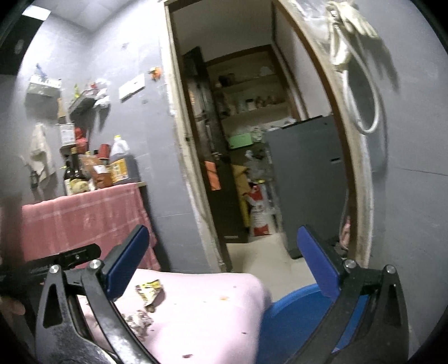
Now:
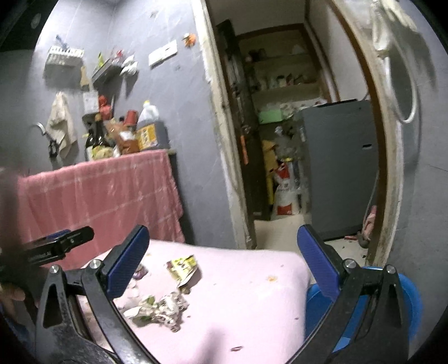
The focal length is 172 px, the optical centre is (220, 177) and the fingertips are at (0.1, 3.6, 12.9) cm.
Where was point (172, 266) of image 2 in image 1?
[140, 289]
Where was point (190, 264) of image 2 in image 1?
[154, 287]
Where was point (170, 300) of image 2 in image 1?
[136, 316]
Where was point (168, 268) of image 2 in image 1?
[136, 291]
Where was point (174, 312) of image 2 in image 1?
[138, 326]
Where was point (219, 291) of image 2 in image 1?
[180, 309]
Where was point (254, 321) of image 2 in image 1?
[205, 334]
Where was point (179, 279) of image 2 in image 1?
[145, 300]
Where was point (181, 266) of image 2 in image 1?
[148, 289]
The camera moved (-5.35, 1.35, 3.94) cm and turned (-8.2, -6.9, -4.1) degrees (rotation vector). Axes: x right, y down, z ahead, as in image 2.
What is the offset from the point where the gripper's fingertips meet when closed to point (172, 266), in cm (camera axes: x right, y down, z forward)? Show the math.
Same point in image 1: (140, 289)
Lens distortion: too large to triangulate
Depth: about 27.1 cm
Right of the camera: about -8.7 cm
Down from the camera: about 15.9 cm
From the fingertips = (right, down, depth) - fingertips = (-8.7, 15.9, 27.1) - (0.1, 3.6, 12.9) = (-8.8, 12.3, 14.2) cm
Is that point where the fingertips would close? no
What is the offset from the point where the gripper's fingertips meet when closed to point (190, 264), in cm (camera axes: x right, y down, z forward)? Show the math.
Same point in image 1: (154, 287)
Lens distortion: too large to triangulate
Depth: about 27.0 cm
Right of the camera: about -5.2 cm
Down from the camera: about 15.1 cm
From the fingertips = (right, down, depth) - fingertips = (-5.2, 15.1, 27.0) - (0.1, 3.6, 12.9) = (-5.3, 11.5, 14.1) cm
Is that point where the fingertips would close? no
